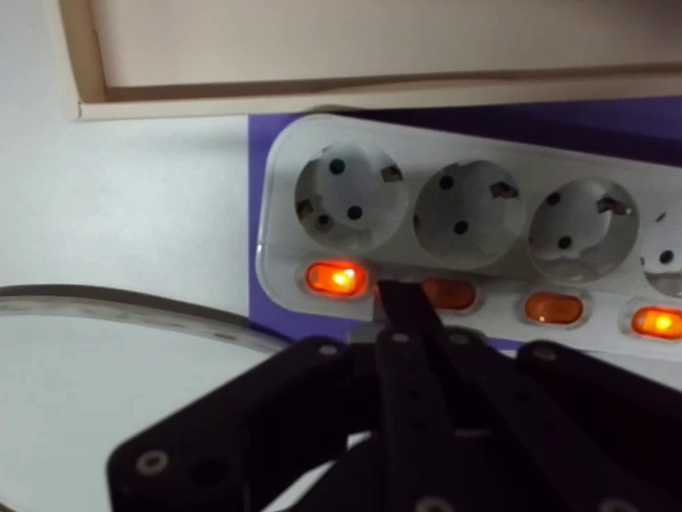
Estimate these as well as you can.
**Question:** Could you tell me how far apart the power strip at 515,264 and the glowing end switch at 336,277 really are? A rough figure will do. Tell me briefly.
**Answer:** 7 centimetres or so.

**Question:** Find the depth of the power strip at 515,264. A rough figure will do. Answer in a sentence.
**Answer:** That's 20 centimetres.

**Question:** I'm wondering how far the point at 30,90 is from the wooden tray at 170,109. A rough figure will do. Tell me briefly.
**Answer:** Best guess: 6 centimetres.

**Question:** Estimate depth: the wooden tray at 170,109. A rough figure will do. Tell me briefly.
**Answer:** 19 centimetres, roughly.

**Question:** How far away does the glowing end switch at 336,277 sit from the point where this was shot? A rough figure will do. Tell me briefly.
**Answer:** 19 centimetres or so.

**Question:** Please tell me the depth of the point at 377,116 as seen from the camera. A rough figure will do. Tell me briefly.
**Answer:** Depth: 21 centimetres.

